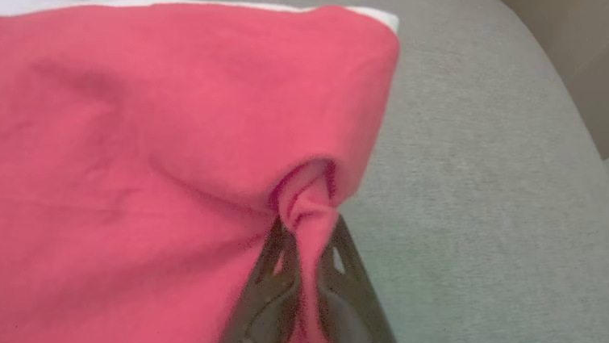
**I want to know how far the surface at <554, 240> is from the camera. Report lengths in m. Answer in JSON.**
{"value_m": 0.211}

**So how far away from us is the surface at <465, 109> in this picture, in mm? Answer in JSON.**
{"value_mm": 245}

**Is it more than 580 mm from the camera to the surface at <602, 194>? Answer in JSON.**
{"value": false}

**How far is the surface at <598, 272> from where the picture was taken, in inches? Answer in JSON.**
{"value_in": 8.2}

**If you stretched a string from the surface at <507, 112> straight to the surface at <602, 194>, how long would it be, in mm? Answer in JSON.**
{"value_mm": 75}

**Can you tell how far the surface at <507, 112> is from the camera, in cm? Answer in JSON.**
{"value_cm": 25.5}

